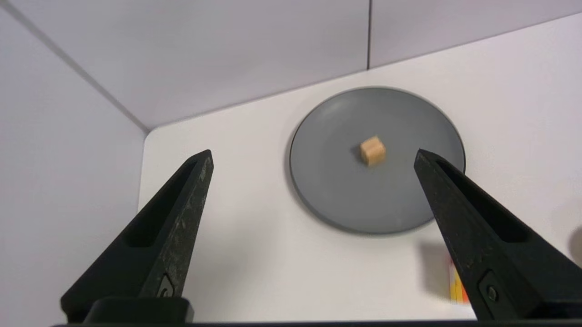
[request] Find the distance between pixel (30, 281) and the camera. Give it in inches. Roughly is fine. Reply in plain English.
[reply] From where the picture was taken, pixel (30, 281) is about 11 inches away.
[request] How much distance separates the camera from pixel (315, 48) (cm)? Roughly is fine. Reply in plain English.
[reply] The estimated depth of pixel (315, 48) from the camera is 44 centimetres.
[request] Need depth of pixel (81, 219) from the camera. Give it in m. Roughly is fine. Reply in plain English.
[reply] Seen from the camera, pixel (81, 219) lies at a depth of 0.35 metres.
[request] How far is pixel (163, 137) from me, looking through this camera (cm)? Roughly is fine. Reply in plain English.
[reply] From where the picture was taken, pixel (163, 137) is about 51 centimetres away.
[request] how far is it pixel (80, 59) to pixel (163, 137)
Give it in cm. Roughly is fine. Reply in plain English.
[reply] As the crow flies, pixel (80, 59) to pixel (163, 137) is 16 centimetres.
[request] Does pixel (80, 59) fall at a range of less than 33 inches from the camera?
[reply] yes
